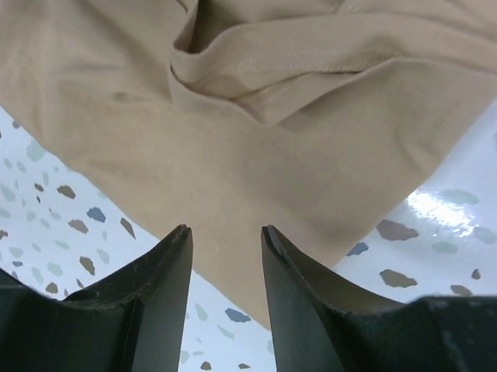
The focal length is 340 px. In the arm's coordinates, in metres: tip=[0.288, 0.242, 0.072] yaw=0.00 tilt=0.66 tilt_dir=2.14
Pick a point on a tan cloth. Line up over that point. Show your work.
Tan cloth: at (322, 94)
Spot straight below the gripper: (262, 193)
Offset right in the picture ~ 0.032 m
Offset up in the picture ~ 0.057 m
Picture right, in the arm's axes = (cos(yaw), sin(yaw)) = (cos(0.00), sin(0.00)) = (1.000, 0.000)
Picture up, in the arm's axes = (-sin(yaw), cos(yaw)) = (0.000, 1.000)
Move = offset right * picture right + offset up * picture up = 0.032 * (1.000, 0.000) + 0.057 * (0.000, 1.000) = (0.032, 0.057) m
New position = tip + move = (0.288, 0.242) + (0.032, 0.057) = (0.320, 0.299) m
Distance to move = sqrt(0.032**2 + 0.057**2) = 0.065 m
Already lined up (within 0.02 m)? 0.065 >= 0.02, so no
